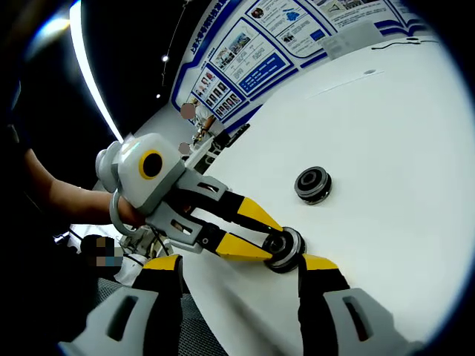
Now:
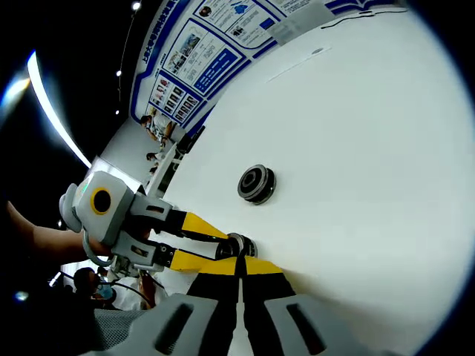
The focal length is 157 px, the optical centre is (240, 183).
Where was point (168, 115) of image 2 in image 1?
[208, 108]
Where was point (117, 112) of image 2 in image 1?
[158, 96]
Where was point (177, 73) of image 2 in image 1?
[223, 69]
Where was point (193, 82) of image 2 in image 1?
[238, 81]
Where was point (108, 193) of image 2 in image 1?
[161, 159]
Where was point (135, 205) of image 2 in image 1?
[184, 178]
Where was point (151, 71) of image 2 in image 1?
[197, 62]
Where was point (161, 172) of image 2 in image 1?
[192, 162]
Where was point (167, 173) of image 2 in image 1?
[198, 165]
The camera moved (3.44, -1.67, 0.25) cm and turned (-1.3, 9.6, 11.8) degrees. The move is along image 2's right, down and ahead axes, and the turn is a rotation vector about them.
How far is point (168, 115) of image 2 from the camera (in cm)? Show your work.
In image 1: (208, 108)
Lens distortion: too large to triangulate
Depth ≈ 315.7 cm
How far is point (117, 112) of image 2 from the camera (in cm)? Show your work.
In image 1: (158, 96)
Lens distortion: too large to triangulate
Depth ≈ 280.1 cm
